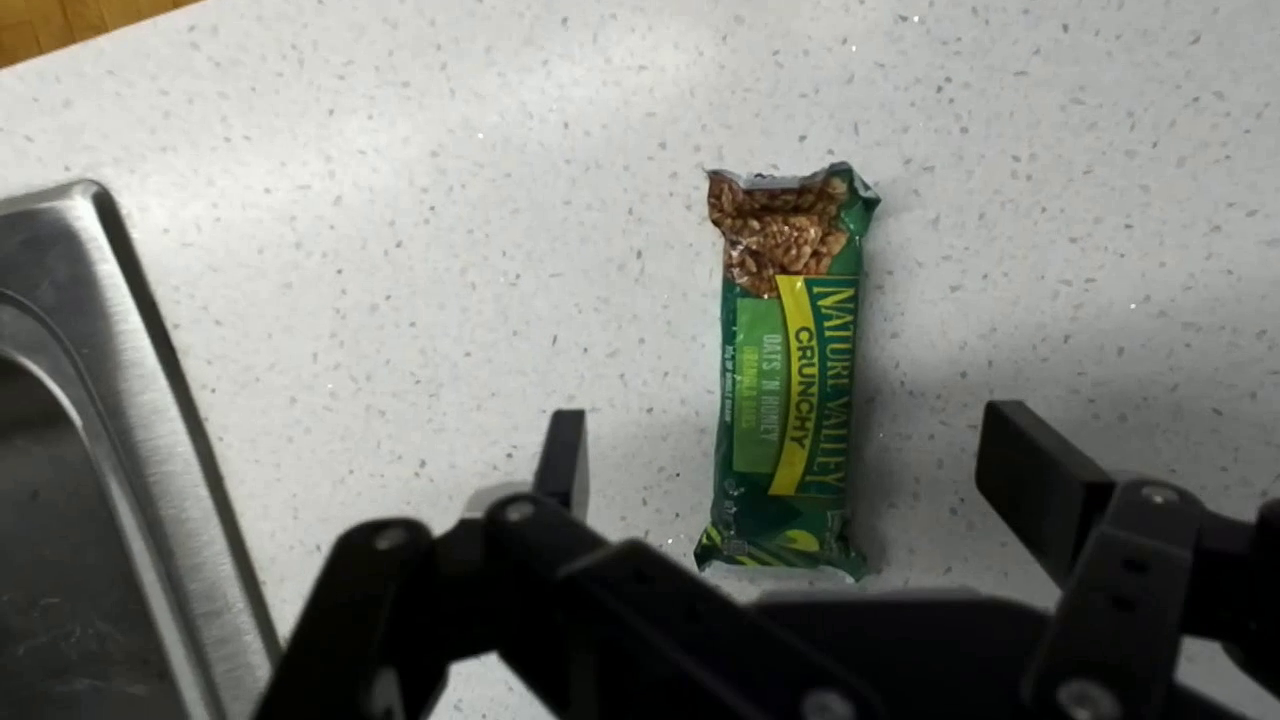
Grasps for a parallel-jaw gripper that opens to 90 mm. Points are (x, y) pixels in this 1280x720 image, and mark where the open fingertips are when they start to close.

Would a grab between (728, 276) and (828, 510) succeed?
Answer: No

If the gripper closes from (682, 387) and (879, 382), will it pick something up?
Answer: Yes

